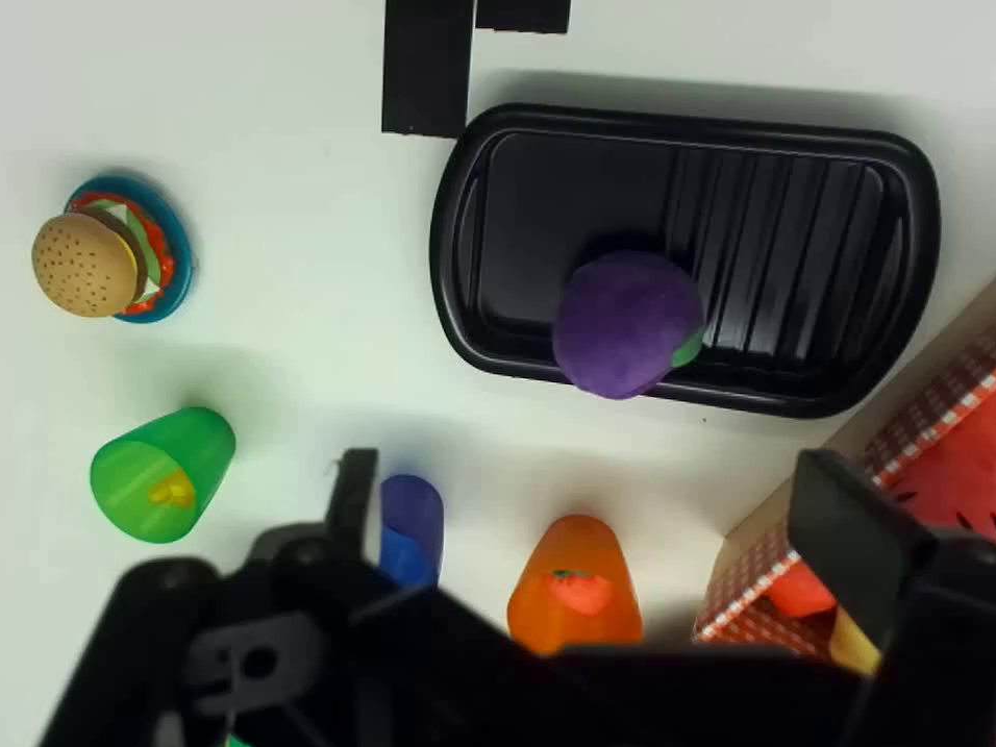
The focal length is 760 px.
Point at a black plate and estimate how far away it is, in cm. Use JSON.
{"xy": [790, 209], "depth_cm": 41.1}
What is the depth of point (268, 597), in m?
0.113
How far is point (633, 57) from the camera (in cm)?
40.4
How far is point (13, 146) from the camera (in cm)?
51.0
